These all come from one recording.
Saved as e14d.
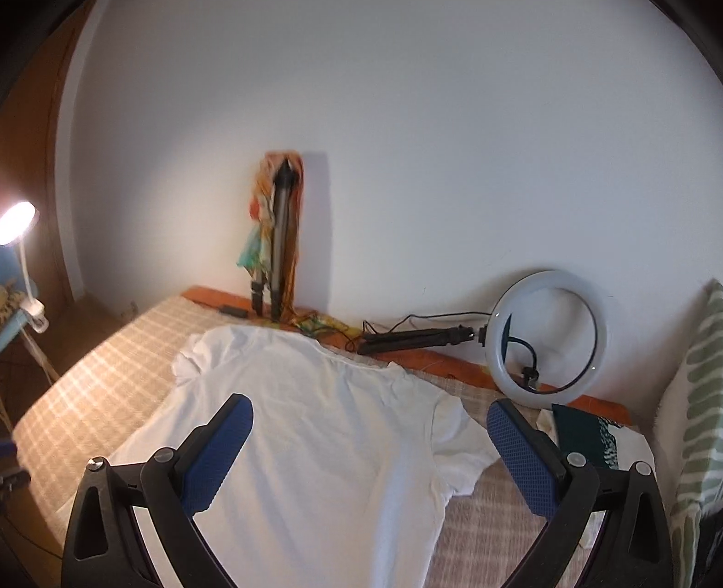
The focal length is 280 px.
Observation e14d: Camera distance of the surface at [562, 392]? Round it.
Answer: roughly 15 inches
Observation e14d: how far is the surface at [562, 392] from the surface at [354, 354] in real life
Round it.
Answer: roughly 15 inches
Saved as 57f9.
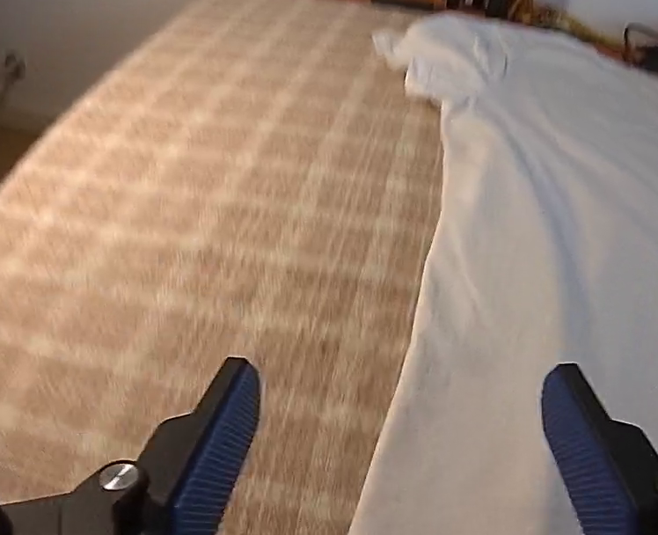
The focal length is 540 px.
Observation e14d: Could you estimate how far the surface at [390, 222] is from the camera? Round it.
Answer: roughly 19 inches
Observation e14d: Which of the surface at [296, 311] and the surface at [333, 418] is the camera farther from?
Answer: the surface at [296, 311]
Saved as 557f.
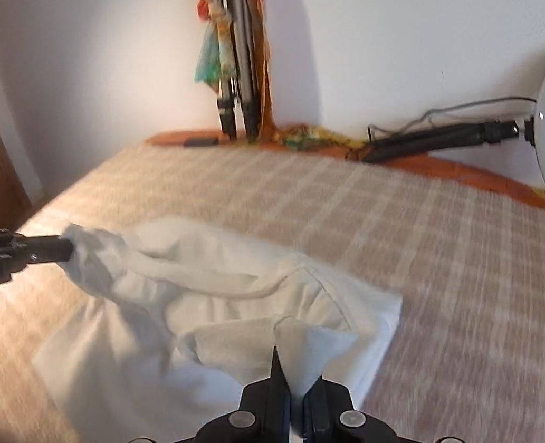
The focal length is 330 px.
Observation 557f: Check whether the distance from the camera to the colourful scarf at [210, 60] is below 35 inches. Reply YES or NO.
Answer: YES
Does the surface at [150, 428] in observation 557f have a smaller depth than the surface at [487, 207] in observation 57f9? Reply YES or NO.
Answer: YES
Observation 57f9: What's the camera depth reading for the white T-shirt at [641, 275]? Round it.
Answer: roughly 11 inches
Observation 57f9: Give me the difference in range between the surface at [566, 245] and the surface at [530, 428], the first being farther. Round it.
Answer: roughly 3 inches
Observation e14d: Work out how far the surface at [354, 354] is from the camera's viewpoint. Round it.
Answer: roughly 20 inches
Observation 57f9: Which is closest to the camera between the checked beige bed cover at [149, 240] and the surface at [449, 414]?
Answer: the surface at [449, 414]
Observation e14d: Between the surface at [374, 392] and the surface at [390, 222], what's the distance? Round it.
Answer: roughly 11 inches
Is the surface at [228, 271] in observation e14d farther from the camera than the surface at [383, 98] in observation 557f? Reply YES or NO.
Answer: YES
